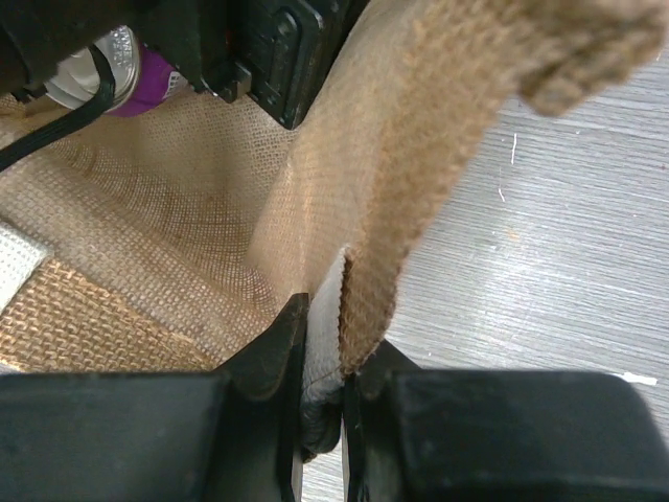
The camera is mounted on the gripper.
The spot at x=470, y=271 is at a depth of 24.3 cm.
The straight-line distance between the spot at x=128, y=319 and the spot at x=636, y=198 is 25.8 cm.
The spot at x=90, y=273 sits 14.5 cm from the camera.
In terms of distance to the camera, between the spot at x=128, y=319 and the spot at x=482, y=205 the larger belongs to the spot at x=482, y=205.
